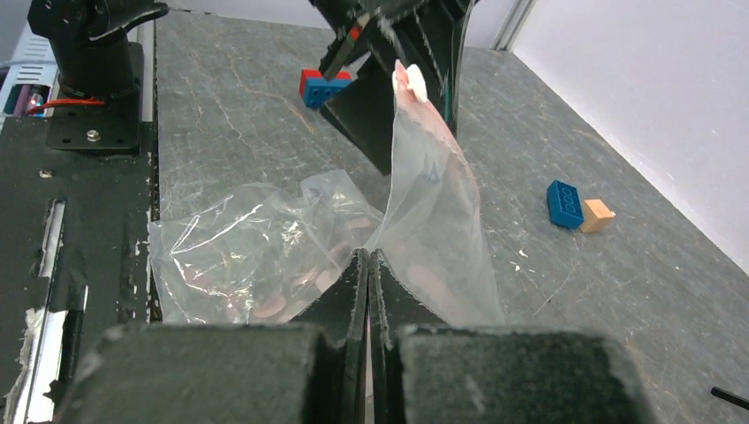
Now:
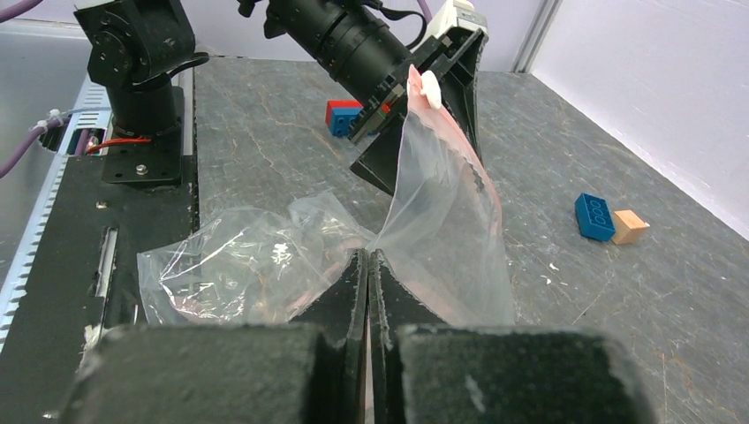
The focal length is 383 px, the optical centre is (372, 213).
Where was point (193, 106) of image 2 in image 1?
[154, 66]
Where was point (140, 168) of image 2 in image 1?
[92, 134]
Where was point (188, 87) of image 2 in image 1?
[148, 43]
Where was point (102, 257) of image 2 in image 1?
[47, 233]
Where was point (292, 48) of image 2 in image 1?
[266, 7]
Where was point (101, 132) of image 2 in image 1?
[45, 89]
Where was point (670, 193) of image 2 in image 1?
[637, 182]
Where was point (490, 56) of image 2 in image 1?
[473, 33]
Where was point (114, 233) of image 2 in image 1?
[61, 206]
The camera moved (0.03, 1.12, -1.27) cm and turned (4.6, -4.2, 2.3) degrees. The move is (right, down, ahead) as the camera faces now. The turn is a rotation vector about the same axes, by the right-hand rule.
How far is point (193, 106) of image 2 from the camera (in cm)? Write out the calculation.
Same point in image 1: (154, 66)
Lens distortion: small
Without the rotation = (154, 66) rotated by (-4.6, 4.2, -2.3) degrees = (190, 113)
Shift in y = 113 - 106 = 7 px, too small to triangulate
Depth by eye ≈ 50.8 cm
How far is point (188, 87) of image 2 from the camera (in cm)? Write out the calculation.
Same point in image 1: (148, 43)
Lens distortion: small
Without the rotation = (148, 43) rotated by (-4.6, 4.2, -2.3) degrees = (185, 92)
Shift in y = 92 - 87 = 5 px, too small to triangulate
Depth by eye ≈ 53.0 cm
